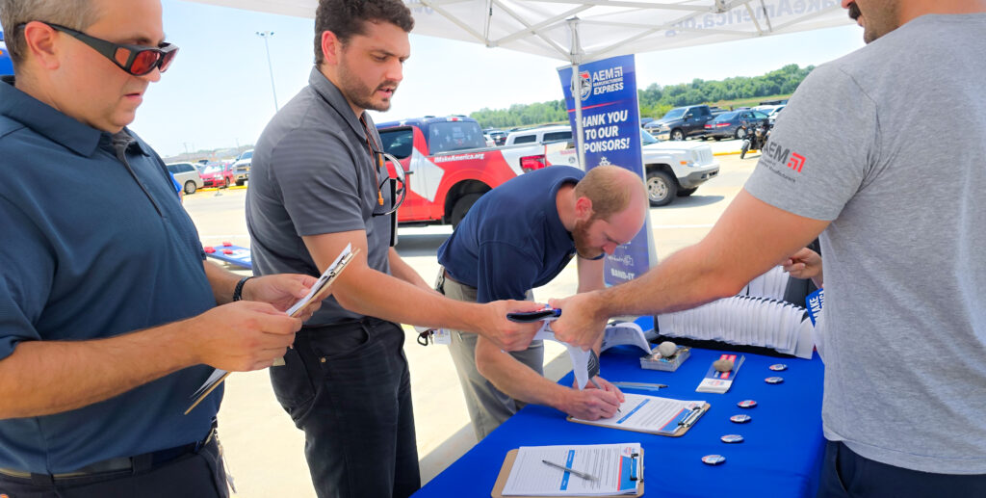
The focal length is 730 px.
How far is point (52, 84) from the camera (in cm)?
82.4
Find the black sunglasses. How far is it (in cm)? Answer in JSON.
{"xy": [126, 52], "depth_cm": 83.5}
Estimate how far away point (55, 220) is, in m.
0.781
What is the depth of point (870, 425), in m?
0.829
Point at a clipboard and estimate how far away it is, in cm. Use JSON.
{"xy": [297, 308], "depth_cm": 87.2}
